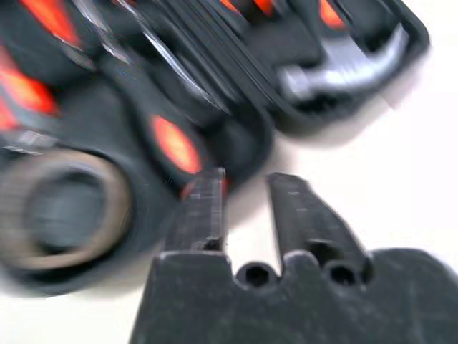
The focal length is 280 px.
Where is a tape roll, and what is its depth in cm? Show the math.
Pixel: (23, 179)
Edges: (65, 150), (65, 267)
Apparent size = 267 - 150 = 117 px
Real size ~ 5.5 cm
Depth = focal length * real size / apparent size = 280 * 5.5 / 117 = 13.2 cm
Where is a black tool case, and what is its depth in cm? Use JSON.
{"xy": [96, 127], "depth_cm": 14.3}
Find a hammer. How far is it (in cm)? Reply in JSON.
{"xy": [351, 69], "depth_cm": 18.7}
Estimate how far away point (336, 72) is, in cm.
18.5
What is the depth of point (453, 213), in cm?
18.8
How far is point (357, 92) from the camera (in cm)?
17.8
